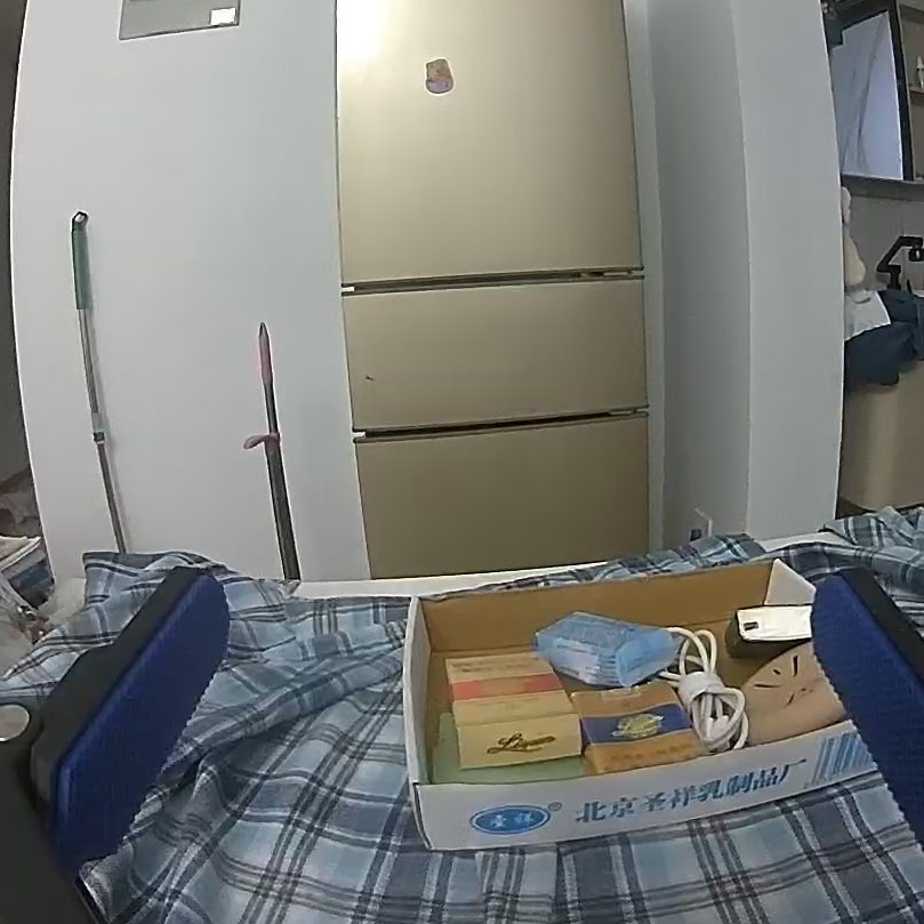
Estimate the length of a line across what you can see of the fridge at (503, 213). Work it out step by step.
Actual size: about 51.4 cm
Edge pixels: (340, 221), (638, 207)
Size in the image = sqrt((638 - 340)^2 + (221 - 207)^2) = 298 px
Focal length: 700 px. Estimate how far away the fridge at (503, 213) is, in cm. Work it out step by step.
Distance = focal length * actual size / size in the image = 700 * 51.4 / 298 = 120.7 cm
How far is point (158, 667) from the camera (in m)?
0.086
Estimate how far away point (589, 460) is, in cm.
124.3
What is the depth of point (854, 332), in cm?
143.3
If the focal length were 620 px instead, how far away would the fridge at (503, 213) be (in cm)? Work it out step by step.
Distance = focal length * actual size / size in the image = 620 * 51.4 / 298 = 106.9 cm
